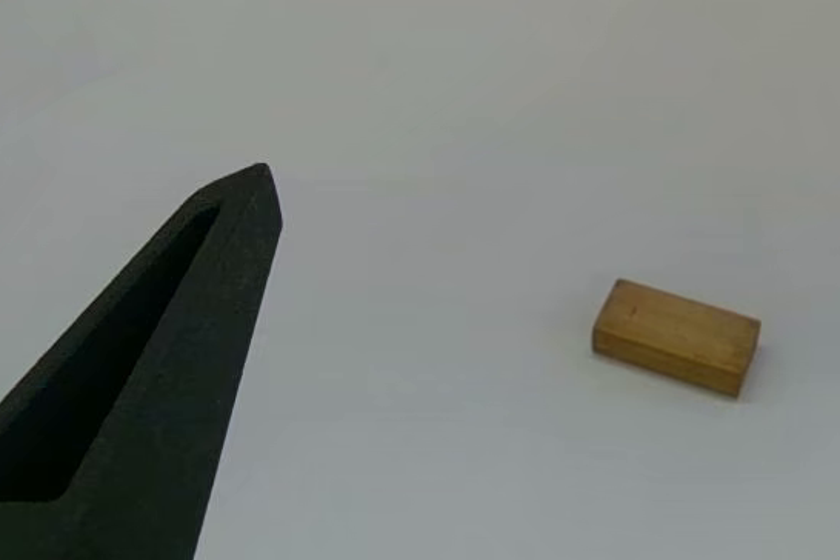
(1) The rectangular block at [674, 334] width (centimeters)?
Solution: 3.0 centimeters
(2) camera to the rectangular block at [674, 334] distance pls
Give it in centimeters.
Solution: 35.5 centimeters
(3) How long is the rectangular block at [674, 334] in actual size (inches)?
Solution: 2.2 inches
